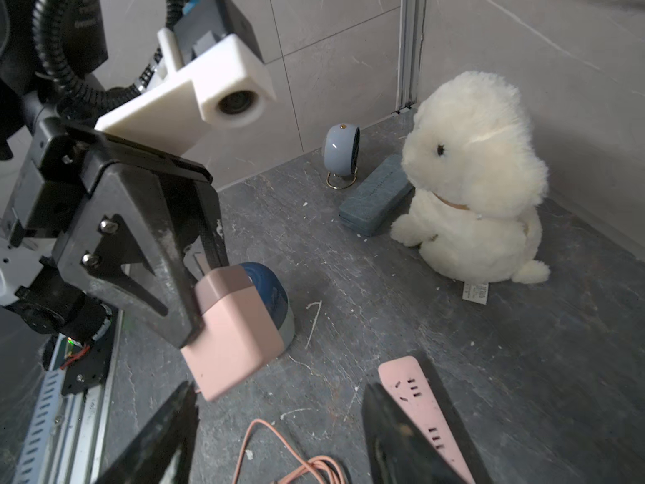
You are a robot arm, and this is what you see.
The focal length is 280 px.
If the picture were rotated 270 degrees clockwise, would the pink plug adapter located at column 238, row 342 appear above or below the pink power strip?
Below
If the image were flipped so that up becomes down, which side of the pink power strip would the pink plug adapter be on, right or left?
Left
